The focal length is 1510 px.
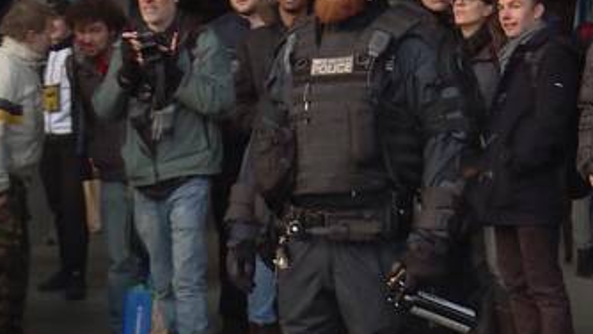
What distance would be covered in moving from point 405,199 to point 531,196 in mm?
2080

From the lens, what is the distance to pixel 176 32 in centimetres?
665

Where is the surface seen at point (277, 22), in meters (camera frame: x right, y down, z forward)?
(-0.09, -0.71, 7.41)

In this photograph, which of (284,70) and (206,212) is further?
(206,212)

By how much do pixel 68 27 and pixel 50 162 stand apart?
1090 mm

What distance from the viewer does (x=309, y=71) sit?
4.71 metres

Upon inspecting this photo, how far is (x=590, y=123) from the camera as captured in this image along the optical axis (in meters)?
6.38

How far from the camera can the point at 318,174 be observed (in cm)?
467

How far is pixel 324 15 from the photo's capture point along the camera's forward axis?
15.5 ft

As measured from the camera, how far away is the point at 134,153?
6.65m

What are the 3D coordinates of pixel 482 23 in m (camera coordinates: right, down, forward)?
(0.83, -0.64, 6.84)

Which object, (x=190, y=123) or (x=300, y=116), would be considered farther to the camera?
(x=190, y=123)

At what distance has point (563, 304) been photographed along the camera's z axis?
6.72 m

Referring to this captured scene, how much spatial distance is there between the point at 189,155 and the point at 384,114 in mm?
2095

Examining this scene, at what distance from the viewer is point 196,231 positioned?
6.59 metres

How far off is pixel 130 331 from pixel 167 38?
1549 millimetres

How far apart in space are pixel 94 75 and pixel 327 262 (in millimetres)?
3179

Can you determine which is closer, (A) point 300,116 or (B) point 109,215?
(A) point 300,116

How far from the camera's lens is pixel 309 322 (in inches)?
186

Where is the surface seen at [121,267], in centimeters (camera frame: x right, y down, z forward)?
(-86, 49, 740)

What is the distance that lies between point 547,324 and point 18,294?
99.7 inches
